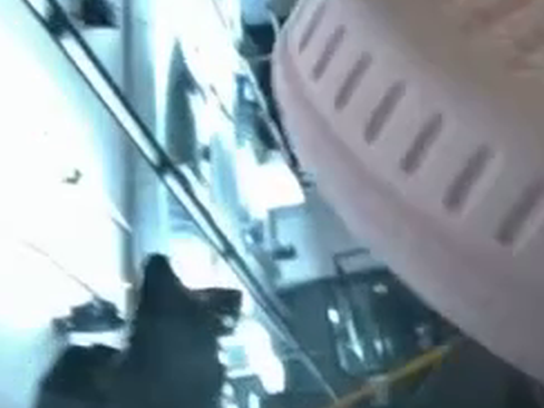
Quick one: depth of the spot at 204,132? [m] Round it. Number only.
4.65
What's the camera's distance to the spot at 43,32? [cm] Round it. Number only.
411
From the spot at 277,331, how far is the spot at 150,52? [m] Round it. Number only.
1.84
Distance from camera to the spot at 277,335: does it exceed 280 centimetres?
Yep
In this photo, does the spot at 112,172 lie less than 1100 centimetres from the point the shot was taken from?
Yep
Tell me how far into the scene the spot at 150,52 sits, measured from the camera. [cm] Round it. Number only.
460
